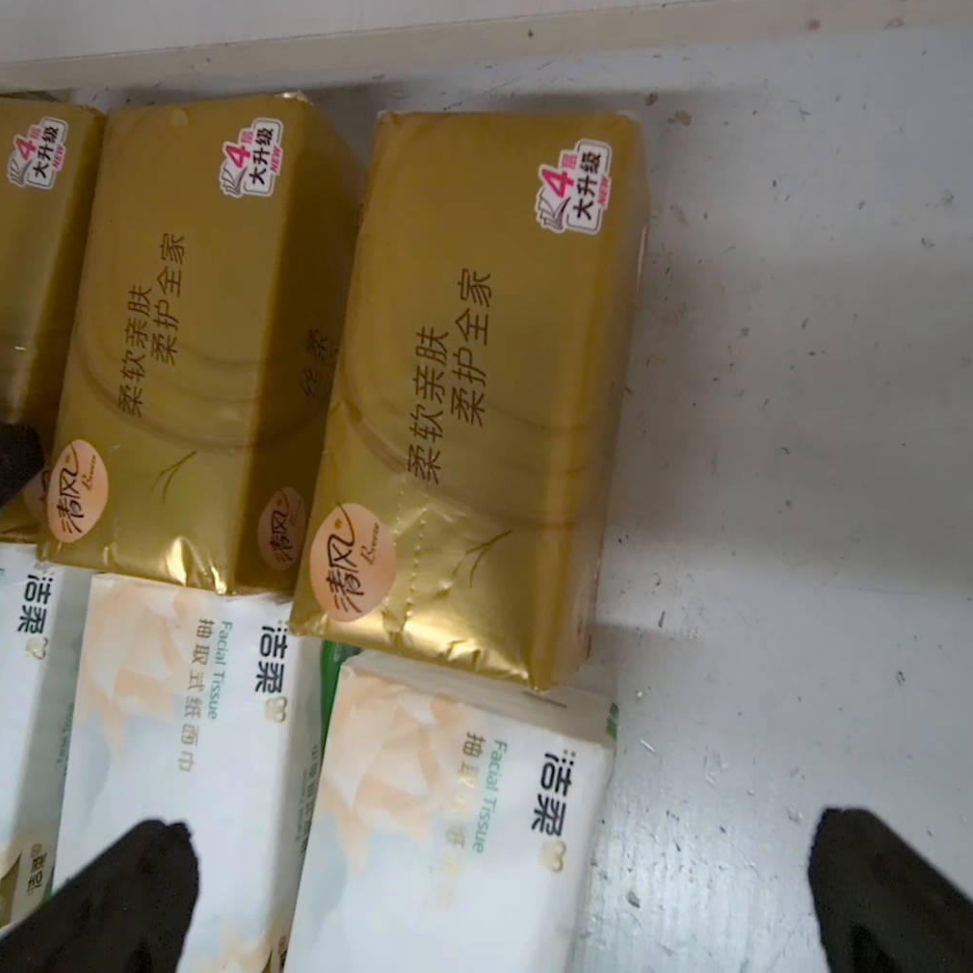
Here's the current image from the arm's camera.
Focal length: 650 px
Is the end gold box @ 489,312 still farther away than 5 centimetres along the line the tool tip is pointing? yes
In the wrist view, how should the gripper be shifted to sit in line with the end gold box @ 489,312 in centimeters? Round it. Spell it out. left by zero centimetres / up by five centimetres
